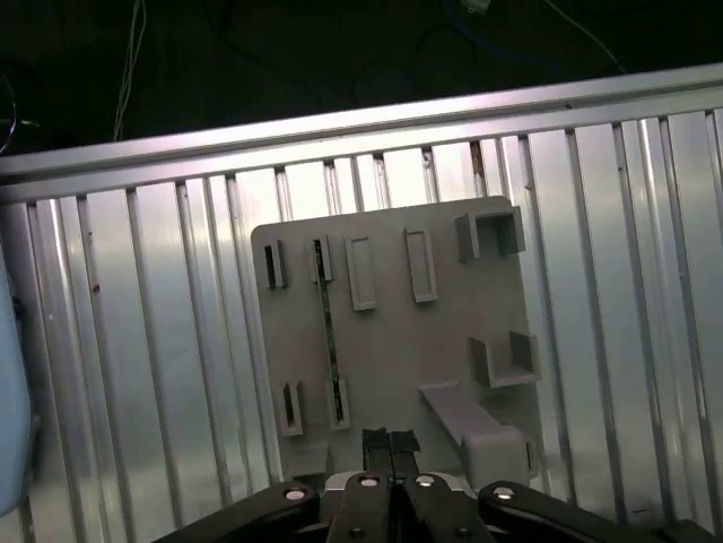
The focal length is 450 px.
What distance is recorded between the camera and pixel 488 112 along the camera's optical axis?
0.365 m

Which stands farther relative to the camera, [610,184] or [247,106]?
[247,106]

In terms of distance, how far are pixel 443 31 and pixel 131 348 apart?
1197 millimetres

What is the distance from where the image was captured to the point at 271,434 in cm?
35.8

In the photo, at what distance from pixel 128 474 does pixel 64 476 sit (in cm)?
4.9

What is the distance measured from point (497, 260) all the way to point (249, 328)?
20.6 centimetres

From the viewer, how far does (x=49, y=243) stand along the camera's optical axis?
35.3 cm

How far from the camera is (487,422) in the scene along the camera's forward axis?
0.244 m

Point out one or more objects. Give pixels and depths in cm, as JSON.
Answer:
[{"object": "thin green stick", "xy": [329, 328], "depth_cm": 35.0}, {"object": "raised grey block", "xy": [480, 424], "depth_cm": 24.1}, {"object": "grey fixture plate", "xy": [390, 341], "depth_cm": 35.2}, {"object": "ribbed metal table", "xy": [633, 284], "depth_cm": 36.7}]

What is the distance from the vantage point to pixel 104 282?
1.164 feet

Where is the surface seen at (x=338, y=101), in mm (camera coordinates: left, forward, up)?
(62, 1210, 477)

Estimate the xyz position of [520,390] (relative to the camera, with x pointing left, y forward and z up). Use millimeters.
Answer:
(-127, 357, -91)

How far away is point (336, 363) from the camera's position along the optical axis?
1.146 ft

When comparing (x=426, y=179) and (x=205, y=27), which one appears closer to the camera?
(x=426, y=179)

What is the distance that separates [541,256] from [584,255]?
0.036m

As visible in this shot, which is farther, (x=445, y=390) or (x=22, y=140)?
(x=22, y=140)

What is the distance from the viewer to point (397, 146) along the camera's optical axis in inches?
14.17

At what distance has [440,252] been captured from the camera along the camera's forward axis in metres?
0.354
